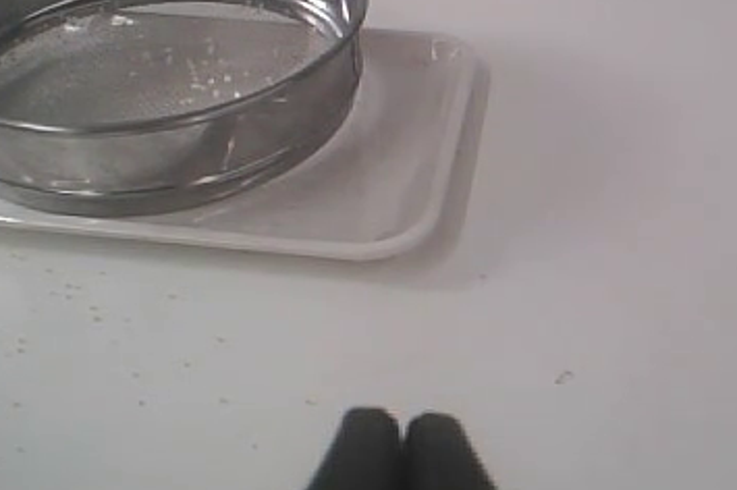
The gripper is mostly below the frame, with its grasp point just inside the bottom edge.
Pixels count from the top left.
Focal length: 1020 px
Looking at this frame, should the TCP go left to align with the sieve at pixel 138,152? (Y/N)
Y
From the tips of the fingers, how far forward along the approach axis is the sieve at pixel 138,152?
about 11.7 in
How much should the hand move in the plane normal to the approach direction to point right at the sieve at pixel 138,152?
4.1 in to the left; 2.1 in down
